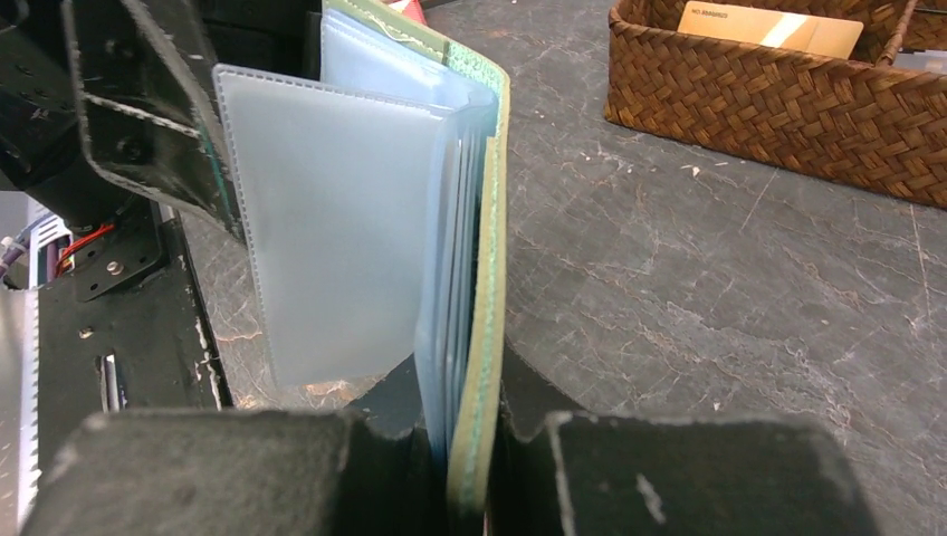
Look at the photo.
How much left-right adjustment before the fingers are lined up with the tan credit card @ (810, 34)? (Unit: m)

0.224 metres right

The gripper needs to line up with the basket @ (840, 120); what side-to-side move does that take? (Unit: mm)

203 millimetres right

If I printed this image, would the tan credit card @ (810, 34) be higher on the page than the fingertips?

yes

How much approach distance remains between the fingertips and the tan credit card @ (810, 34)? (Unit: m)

0.236 metres

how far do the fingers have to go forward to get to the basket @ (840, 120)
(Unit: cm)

14.6 centimetres

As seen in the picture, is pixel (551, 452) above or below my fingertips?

below

